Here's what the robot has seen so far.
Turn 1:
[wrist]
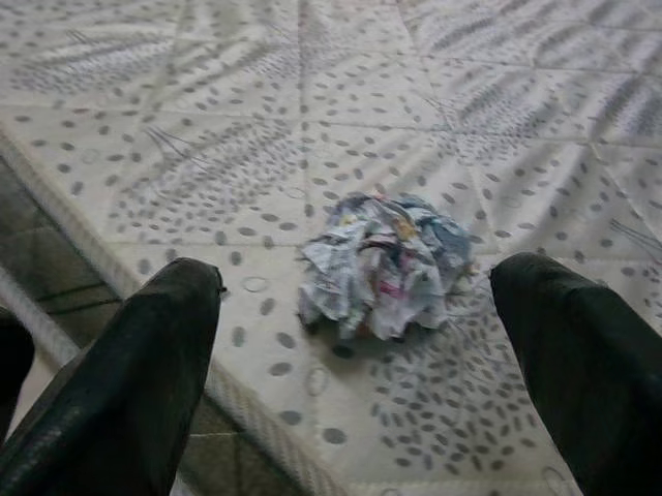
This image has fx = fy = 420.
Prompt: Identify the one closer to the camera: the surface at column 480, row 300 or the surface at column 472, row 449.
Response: Should be the surface at column 472, row 449.

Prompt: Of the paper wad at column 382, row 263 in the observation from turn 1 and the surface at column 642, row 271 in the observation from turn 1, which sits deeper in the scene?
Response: The surface at column 642, row 271 in the observation from turn 1, I'd say.

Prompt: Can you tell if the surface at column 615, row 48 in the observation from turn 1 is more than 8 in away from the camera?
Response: Yes

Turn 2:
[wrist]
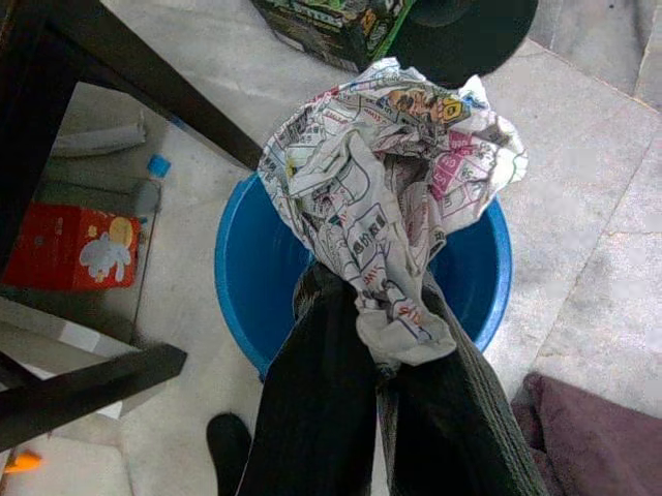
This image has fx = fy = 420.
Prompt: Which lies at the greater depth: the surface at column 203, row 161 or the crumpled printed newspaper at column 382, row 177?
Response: The surface at column 203, row 161 is deeper.

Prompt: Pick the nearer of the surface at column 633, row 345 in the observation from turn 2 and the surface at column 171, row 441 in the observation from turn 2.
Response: The surface at column 633, row 345 in the observation from turn 2 is in front.

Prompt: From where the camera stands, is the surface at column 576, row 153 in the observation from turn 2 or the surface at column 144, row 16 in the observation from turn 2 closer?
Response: Pretty sure it's the surface at column 576, row 153 in the observation from turn 2.

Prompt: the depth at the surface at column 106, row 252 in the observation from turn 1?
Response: I'd say 7.4 in.

